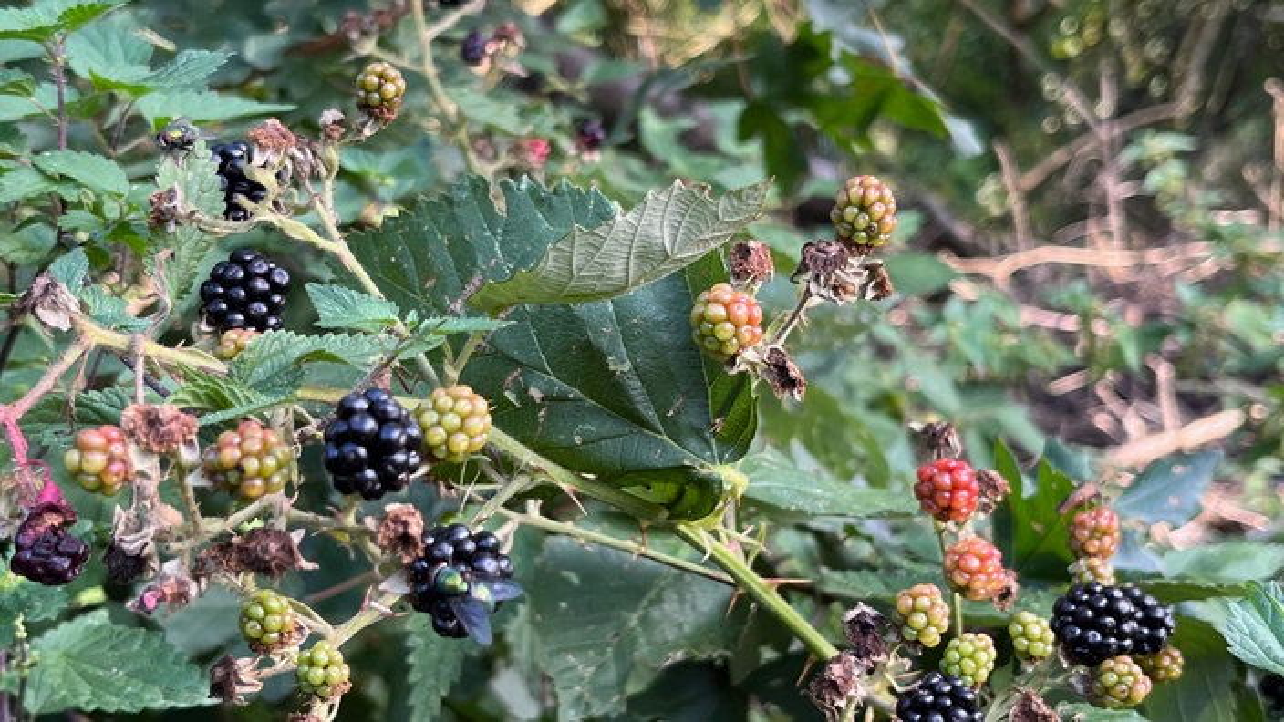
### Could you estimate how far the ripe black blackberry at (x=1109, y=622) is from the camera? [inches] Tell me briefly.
The distance between the lens and the ripe black blackberry at (x=1109, y=622) is 12.6in.

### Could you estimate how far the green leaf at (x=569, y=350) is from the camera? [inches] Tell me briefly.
The distance between the lens and the green leaf at (x=569, y=350) is 13.0in.

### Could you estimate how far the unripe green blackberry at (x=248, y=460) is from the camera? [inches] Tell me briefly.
The distance between the lens and the unripe green blackberry at (x=248, y=460) is 10.3in.

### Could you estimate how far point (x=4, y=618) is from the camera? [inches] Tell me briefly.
The distance between the lens and point (x=4, y=618) is 12.5in.

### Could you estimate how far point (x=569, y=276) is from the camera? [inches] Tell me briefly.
The distance between the lens and point (x=569, y=276) is 11.7in.

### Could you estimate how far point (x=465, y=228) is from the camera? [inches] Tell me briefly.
The distance between the lens and point (x=465, y=228) is 13.1in.

